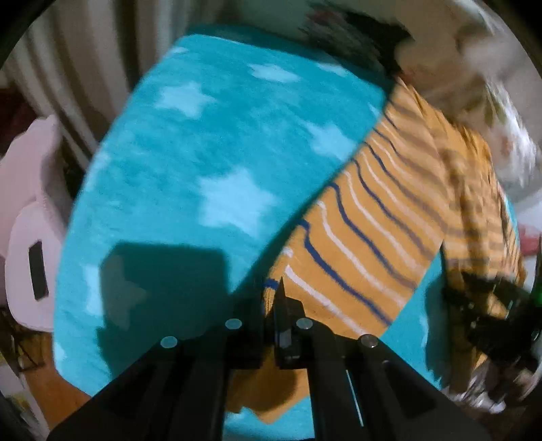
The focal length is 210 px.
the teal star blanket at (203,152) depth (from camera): 5.8 inches
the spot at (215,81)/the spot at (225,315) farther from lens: the spot at (215,81)
